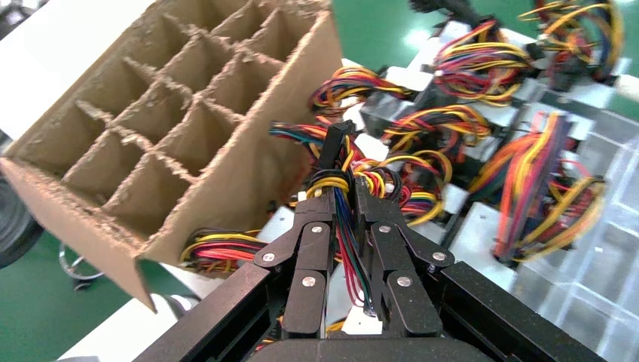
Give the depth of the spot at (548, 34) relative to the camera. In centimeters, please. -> 37 centimetres
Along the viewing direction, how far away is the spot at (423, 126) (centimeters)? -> 34 centimetres
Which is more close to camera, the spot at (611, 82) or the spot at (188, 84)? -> The spot at (611, 82)
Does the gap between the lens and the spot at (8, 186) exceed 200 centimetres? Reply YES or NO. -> NO
